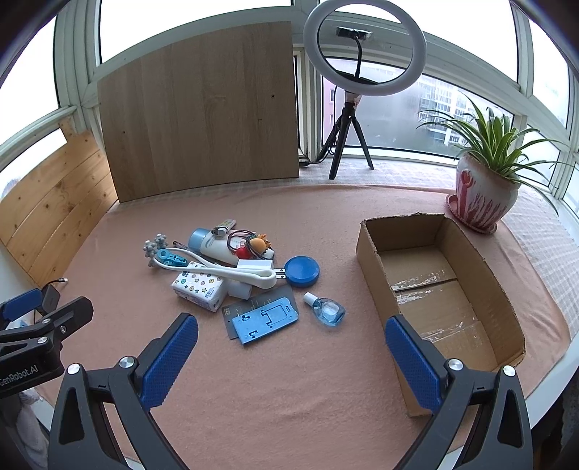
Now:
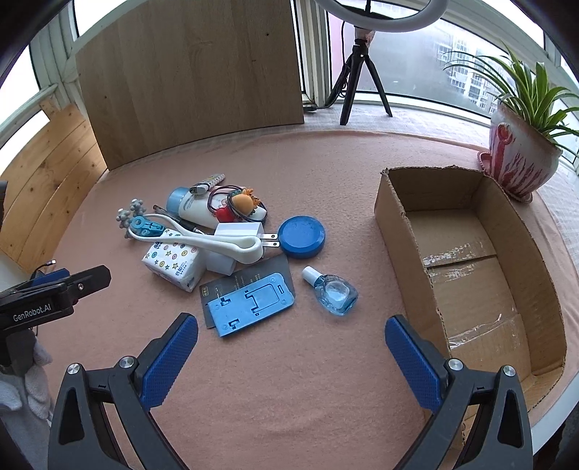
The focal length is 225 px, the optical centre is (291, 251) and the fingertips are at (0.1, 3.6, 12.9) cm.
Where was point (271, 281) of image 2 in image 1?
[280, 303]
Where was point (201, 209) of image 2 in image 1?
[221, 248]
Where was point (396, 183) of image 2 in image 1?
[372, 230]
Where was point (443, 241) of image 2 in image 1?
[411, 271]
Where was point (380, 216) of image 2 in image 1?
[360, 256]
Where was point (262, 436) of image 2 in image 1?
[277, 420]
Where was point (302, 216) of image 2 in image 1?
[301, 256]
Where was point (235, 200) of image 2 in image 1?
[252, 242]
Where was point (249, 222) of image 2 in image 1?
[262, 259]
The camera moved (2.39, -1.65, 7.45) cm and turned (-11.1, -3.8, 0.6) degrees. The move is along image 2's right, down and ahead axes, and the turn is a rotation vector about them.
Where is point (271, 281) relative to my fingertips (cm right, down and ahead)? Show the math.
Same point in image 1: (280, 303)
Lens distortion: small
Without the rotation = (280, 303) rotated by (11.1, 3.8, -0.6) degrees = (295, 259)
Parallax in x = 295 − 271 = 24 px
Pixels from centre = 295 − 291 = 4 px
Depth = (focal length × move right − pixels from centre × move ahead) ÷ parallax = (225 × 2.39 − 4 × 7.45) ÷ 24 = (537.75 − 29.8) ÷ 24 = 507.95 ÷ 24 = 21.2 cm
Right of the camera = (x − centre x) × depth ÷ focal length = (271 − 291) × 21.2 ÷ 225 = -1.9 cm
Down from the camera = (y − centre y) × depth ÷ focal length = (281 − 251) × 21.2 ÷ 225 = 2.8 cm
Offset = (right, down, depth) − fingertips = (-1.9, 2.8, 21.2) − (0.1, 3.6, 12.9) = (-2.0, -0.8, 8.3) cm
Between the fingers? no
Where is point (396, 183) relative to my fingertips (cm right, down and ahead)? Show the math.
Same point in image 1: (372, 230)
Lens distortion: too large to triangulate
Depth ≈ 20.5 cm
Right of the camera ≈ 10.9 cm
Down from the camera ≈ -7.0 cm
Offset = (right, down, depth) − fingertips = (10.9, -7.0, 20.5) − (0.1, 3.6, 12.9) = (10.8, -10.6, 7.6) cm
Between the fingers? no
